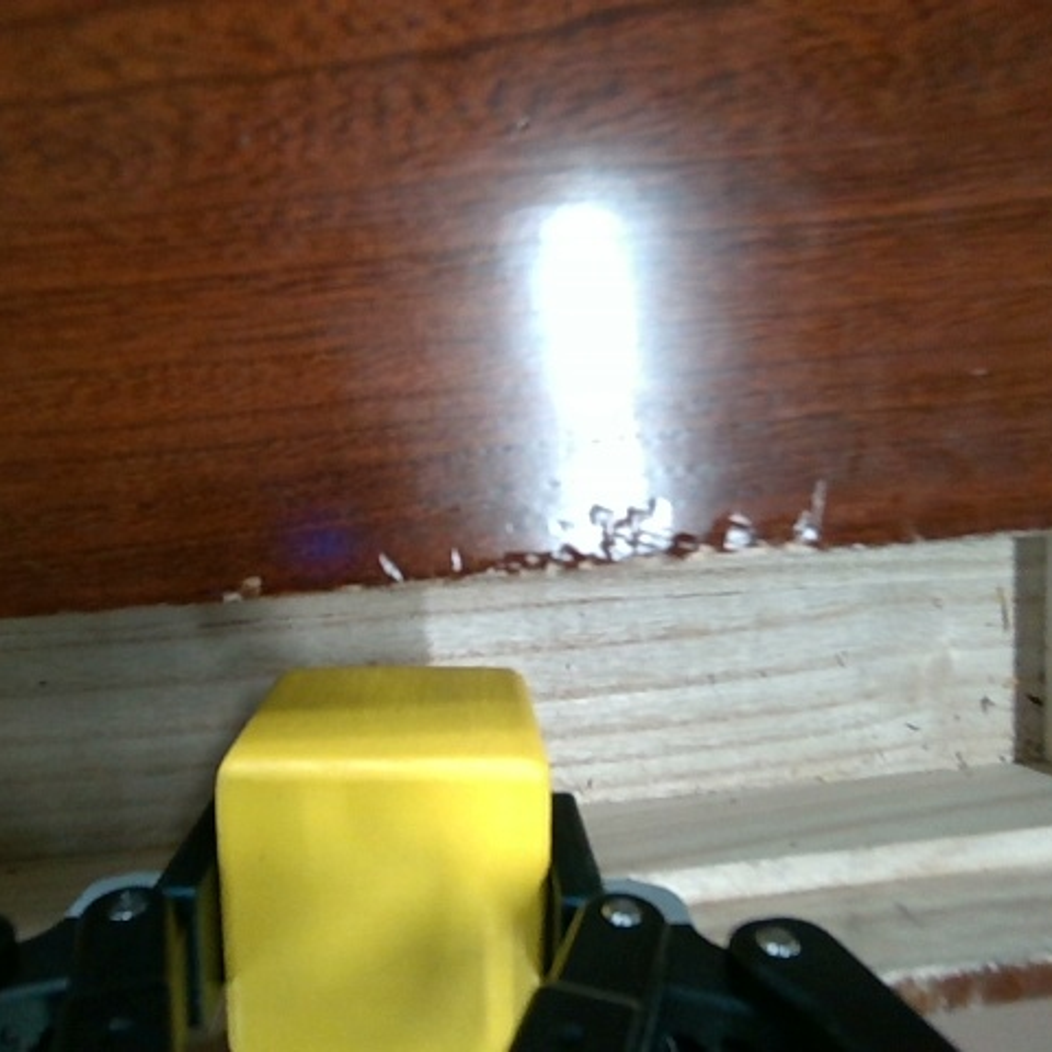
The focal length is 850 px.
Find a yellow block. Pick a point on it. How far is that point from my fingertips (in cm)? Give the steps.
Where the fingertips would meet: pixel (401, 838), depth ≈ 16.4 cm
Yellow block: pixel (380, 790), depth ≈ 12.9 cm
Forward = object depth - fingertip depth = 12.9 - 16.4 = -3.5 cm
Right of the fingertips ≈ -0.1 cm
Down from the fingertips ≈ -2.0 cm
Total distance = √(forward² + right² + down²) = √((-3.5)² + (-0.1)² + (-2.0)²) = 4.0 cm
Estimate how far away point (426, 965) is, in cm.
13.1
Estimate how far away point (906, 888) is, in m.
0.190
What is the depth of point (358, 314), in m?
0.129
